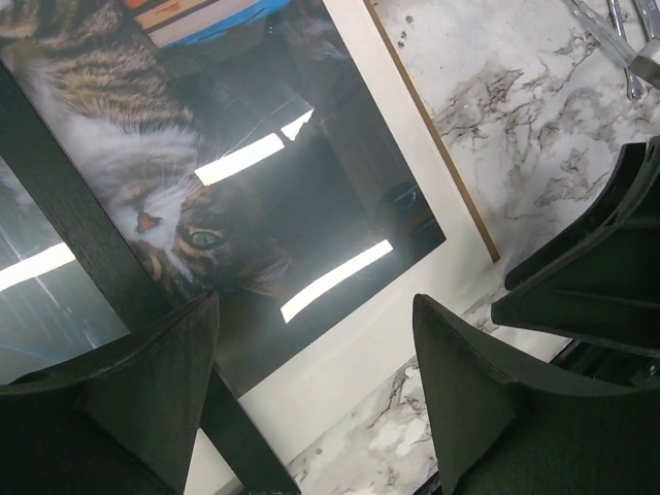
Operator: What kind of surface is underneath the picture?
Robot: A white and grey marble-patterned surface
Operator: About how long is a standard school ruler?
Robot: About 30 centimetres
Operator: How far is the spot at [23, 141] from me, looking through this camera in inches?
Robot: 7.1
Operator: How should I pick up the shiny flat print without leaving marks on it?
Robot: Hold it by its edges with clean hands and keep your fingers off the glossy face.
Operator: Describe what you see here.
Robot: A glossy picture of a tabby cat with a pale border lies on a marble-patterned surface, with a dark strip across it, some metal tools nearby and black gripper parts around the edges.
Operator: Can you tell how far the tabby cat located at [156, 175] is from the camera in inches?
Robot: 8.1
